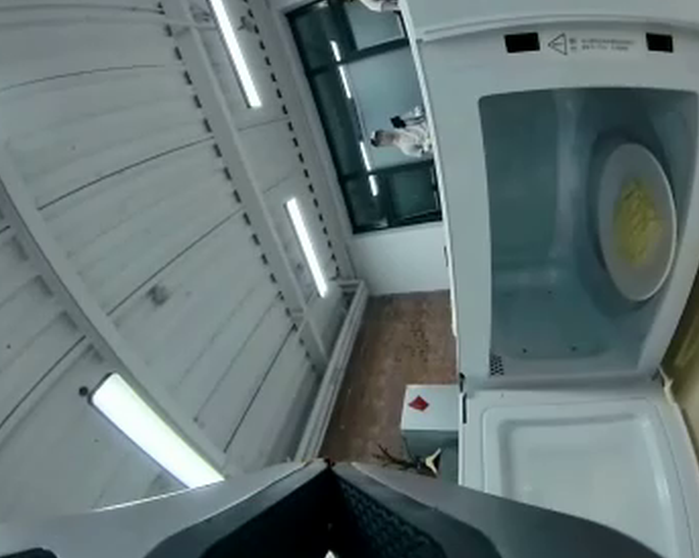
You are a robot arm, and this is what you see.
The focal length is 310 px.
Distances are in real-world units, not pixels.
Could you work out the distance between the point at x=378, y=534 and the point at x=329, y=477?
Roughly 2.6 cm
Find the real distance, not the image one, between the point at x=378, y=530 and the point at x=439, y=60.
Roughly 24.0 cm
How far back from the lens is the point at x=439, y=60?
Roughly 17.4 cm
